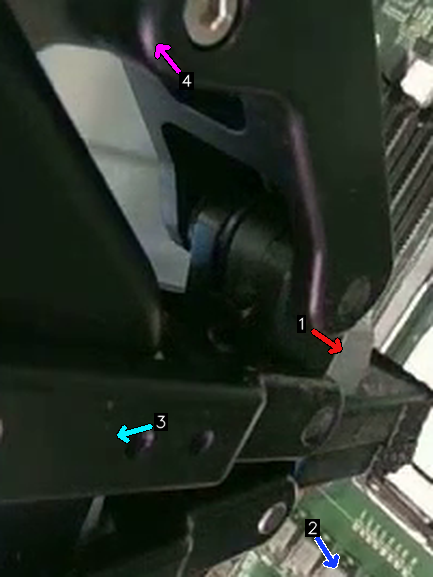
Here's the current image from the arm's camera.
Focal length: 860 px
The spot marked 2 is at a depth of two hundred thirty-eight millimetres.
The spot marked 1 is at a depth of one hundred thirty-one millimetres.
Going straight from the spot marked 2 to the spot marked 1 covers one hundred twenty-nine millimetres.
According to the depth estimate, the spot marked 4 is seventy-three millimetres from the camera.
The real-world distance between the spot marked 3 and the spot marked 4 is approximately thirty-six millimetres.
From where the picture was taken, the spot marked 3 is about eighty-three millimetres away.
